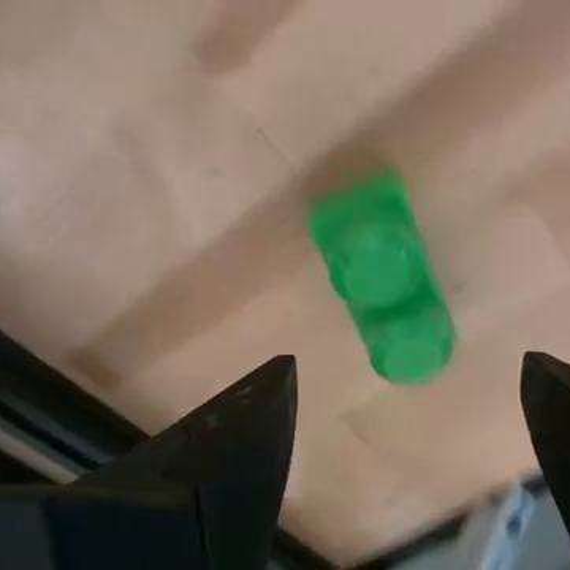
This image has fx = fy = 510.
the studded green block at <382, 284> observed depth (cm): 15.9
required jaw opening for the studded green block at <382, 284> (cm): 3.0
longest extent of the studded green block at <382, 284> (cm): 7.3
